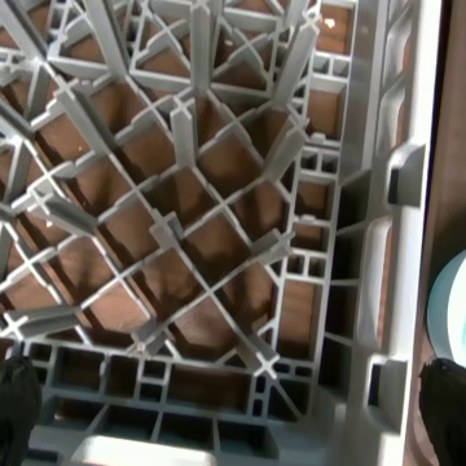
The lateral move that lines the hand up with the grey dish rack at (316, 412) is 53 millimeters right.
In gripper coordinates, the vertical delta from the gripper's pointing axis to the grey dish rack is 126 millimeters down.
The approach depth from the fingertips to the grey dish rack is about 101 millimeters.
